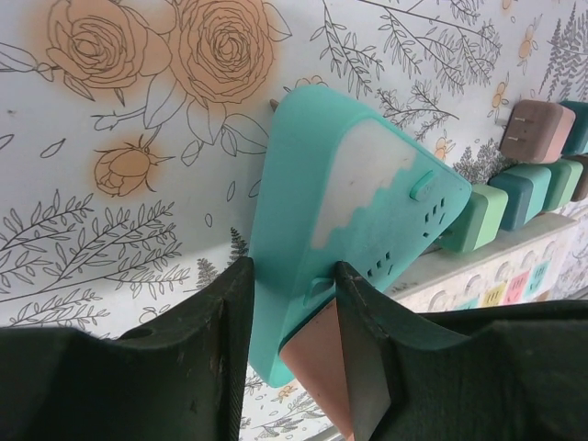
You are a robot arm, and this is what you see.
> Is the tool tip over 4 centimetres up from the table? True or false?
False.
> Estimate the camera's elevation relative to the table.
Around 13.3 centimetres.
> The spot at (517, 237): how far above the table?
Around 2.3 centimetres.
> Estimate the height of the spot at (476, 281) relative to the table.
Around 3.1 centimetres.
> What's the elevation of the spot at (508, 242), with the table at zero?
Around 2.4 centimetres.
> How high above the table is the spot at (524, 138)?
Around 1.5 centimetres.
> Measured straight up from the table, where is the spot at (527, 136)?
Around 1.6 centimetres.
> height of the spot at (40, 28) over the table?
Around 0.0 centimetres.
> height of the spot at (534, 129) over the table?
Around 1.9 centimetres.
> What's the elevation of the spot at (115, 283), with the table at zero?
Around 0.0 centimetres.
